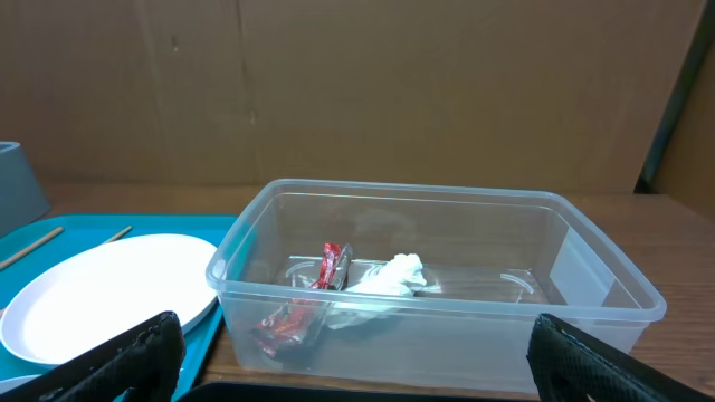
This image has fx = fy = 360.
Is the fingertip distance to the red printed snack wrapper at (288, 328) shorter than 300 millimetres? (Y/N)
Y
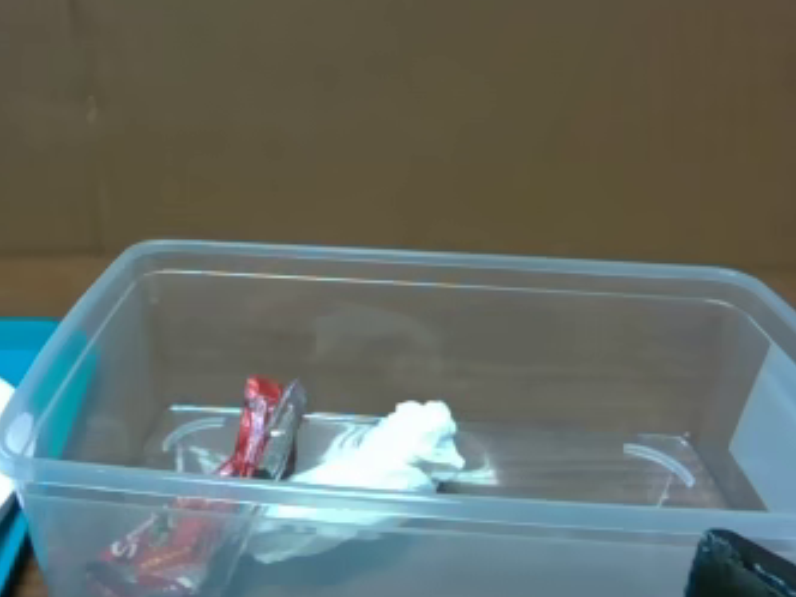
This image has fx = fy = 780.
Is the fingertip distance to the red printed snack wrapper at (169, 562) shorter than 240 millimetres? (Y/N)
Y
